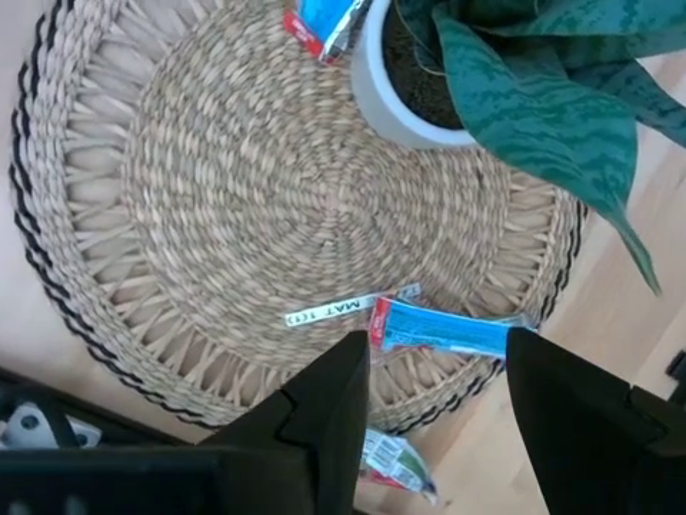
**which is deeper the spot at pixel x=30, y=269 or the spot at pixel x=559, y=364**
Of the two, the spot at pixel x=30, y=269 and the spot at pixel x=559, y=364, the farther is the spot at pixel x=30, y=269.

**For this image, determine the depth of the blue bar at x=448, y=332. No need to be exact.**
Measured from the camera, the blue bar at x=448, y=332 is 31 cm away.

**In the actual world, the spot at pixel x=513, y=205 is how far from the blue bar at x=448, y=332? No need to be exact.**
Measured in 3D, the distance from the spot at pixel x=513, y=205 to the blue bar at x=448, y=332 is 10 cm.

**Find which of the spot at pixel x=360, y=172 and the spot at pixel x=639, y=321 lies farther from the camera.**
Comparing the spot at pixel x=639, y=321 and the spot at pixel x=360, y=172, the more distant object is the spot at pixel x=639, y=321.

**How far do you reckon the spot at pixel x=360, y=172 is from the spot at pixel x=30, y=269? No need to be exact.**
The spot at pixel x=360, y=172 and the spot at pixel x=30, y=269 are 21 cm apart.

